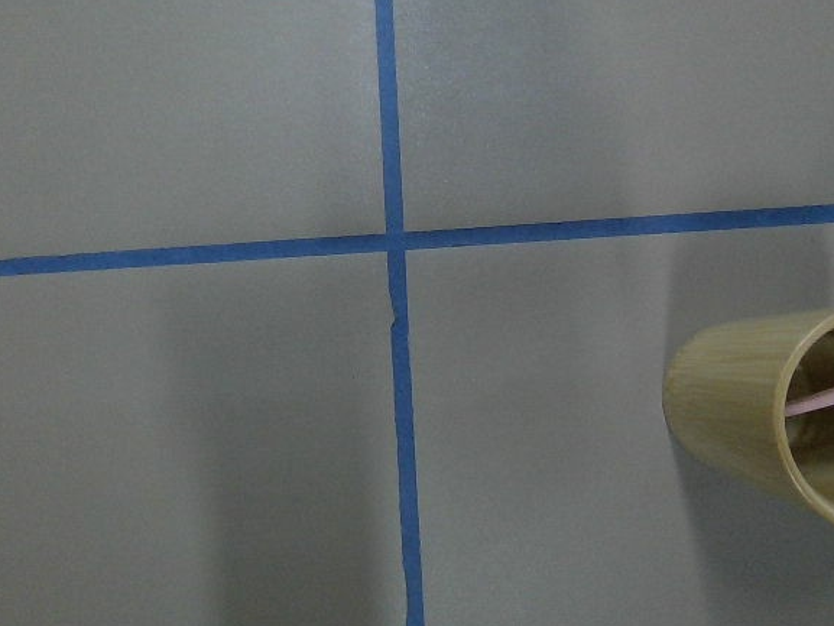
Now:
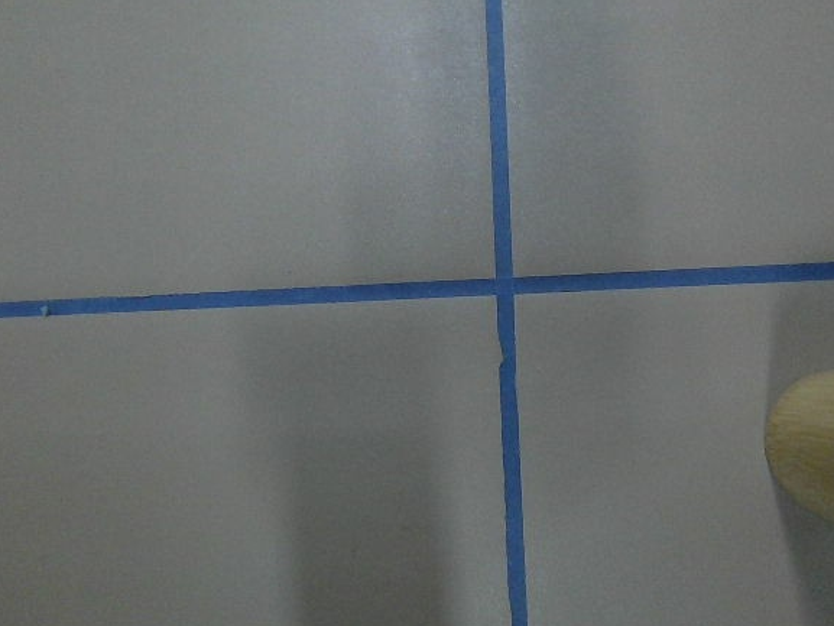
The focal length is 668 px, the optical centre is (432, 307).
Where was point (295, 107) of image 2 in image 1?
[167, 51]
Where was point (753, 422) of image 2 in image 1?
[650, 377]
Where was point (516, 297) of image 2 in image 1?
[407, 252]
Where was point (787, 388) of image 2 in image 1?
[684, 341]
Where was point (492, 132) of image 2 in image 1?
[380, 77]
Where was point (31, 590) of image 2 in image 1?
out of view
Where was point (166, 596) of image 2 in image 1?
[42, 579]
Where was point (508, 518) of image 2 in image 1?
[402, 483]
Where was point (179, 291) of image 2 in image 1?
[45, 253]
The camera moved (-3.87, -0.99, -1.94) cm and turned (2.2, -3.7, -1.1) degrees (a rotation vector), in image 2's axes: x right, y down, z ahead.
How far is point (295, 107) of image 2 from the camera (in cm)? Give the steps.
In image 1: (167, 51)
Lens distortion: small
With the camera's turn undone = (167, 51) rotated by (-2.2, 3.7, 1.1) degrees = (223, 81)
Parallax in x = 223 - 295 = -72 px
Pixels from centre = 223 - 432 = -209 px
Depth = (focal length * move right - pixels from centre * move ahead) / parallax = (668 * (-3.87) - (-209) * (-1.94)) / (-72) = (-2585.16 - 405.46) / (-72) = -2990.62 / (-72) = 41.5 cm
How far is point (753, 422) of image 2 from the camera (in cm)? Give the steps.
In image 1: (650, 377)
Lens distortion: small
With the camera's turn undone = (650, 377) rotated by (-2.2, 3.7, 1.1) degrees = (698, 410)
Parallax in x = 698 - 753 = -55 px
Pixels from centre = 698 - 432 = 266 px
Depth = (focal length * move right - pixels from centre * move ahead) / parallax = (668 * (-3.87) - 266 * (-1.94)) / (-55) = (-2585.16 - (-516.04)) / (-55) = -2069.12 / (-55) = 37.6 cm
